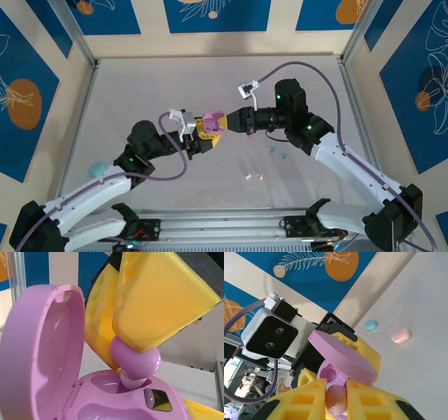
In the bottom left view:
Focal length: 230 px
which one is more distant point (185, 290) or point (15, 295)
Point (15, 295)
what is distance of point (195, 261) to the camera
Approximately 87 millimeters
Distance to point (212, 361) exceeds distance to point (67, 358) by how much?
Approximately 629 millimeters
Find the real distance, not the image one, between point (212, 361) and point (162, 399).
Approximately 722 millimeters
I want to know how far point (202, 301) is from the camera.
Approximately 79 millimeters
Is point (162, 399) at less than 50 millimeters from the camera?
No
